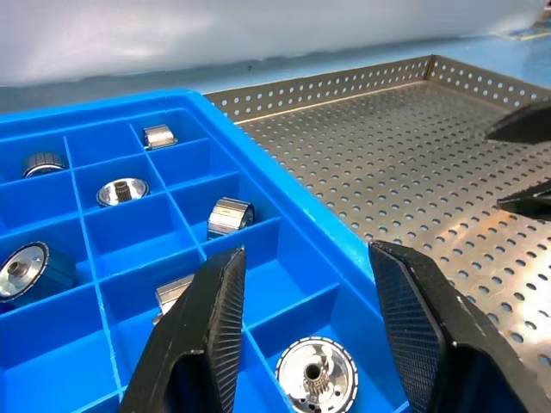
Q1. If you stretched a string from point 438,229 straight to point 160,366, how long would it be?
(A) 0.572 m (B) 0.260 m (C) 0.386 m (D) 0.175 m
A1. (B) 0.260 m

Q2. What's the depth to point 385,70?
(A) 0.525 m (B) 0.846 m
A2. (A) 0.525 m

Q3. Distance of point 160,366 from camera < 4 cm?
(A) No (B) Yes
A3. (A) No

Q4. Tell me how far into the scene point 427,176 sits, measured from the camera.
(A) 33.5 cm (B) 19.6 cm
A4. (A) 33.5 cm

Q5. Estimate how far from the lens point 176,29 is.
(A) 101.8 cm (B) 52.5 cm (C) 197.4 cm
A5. (B) 52.5 cm

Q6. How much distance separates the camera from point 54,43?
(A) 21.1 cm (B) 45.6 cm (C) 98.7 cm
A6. (B) 45.6 cm

